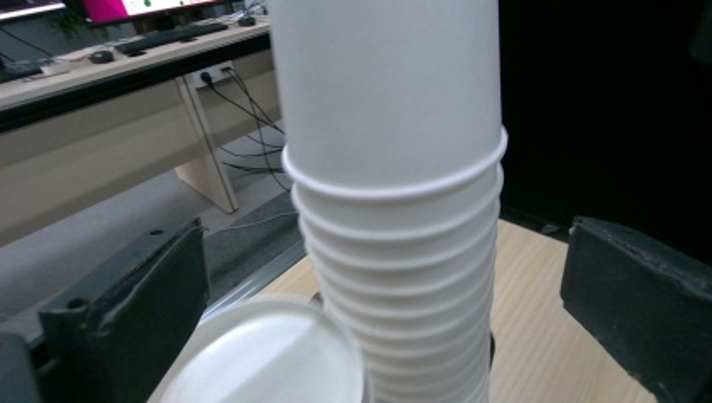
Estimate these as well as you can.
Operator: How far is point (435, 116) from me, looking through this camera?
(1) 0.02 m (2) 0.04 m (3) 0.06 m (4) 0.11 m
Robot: (4) 0.11 m
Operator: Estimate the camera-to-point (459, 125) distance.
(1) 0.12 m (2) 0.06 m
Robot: (1) 0.12 m
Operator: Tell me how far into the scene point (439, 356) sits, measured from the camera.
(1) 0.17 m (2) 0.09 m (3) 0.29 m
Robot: (1) 0.17 m
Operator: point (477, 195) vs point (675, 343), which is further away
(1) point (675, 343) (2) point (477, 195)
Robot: (2) point (477, 195)
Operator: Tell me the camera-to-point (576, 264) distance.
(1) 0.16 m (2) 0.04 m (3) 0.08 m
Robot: (3) 0.08 m
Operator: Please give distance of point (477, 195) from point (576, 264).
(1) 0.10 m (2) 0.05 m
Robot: (2) 0.05 m
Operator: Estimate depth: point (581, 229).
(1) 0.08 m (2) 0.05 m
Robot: (1) 0.08 m
